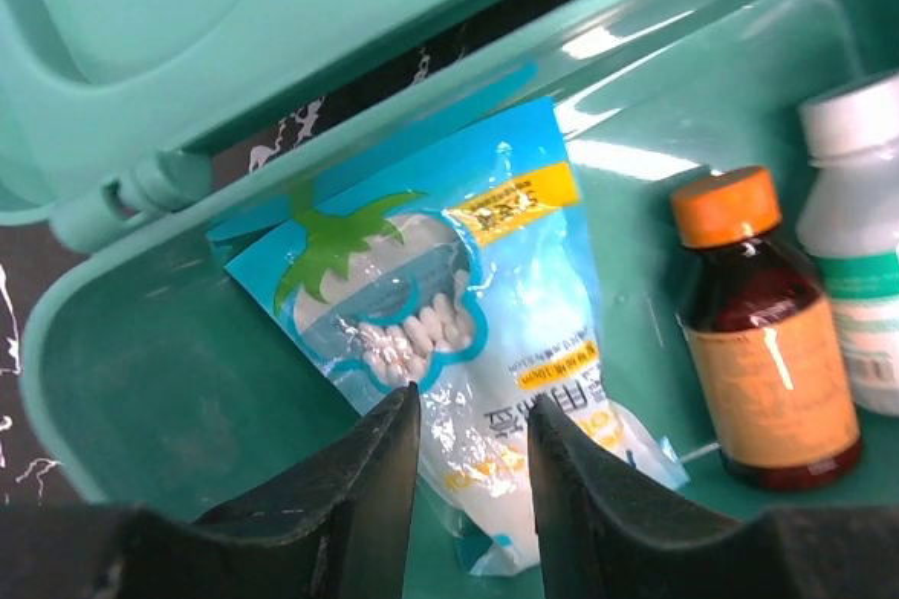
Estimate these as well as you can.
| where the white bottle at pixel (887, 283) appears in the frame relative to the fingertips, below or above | above |
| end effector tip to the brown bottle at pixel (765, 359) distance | 3.5 inches |
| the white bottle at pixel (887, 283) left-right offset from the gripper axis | 4.7 inches right |
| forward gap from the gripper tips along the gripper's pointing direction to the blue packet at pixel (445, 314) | 1.3 inches |
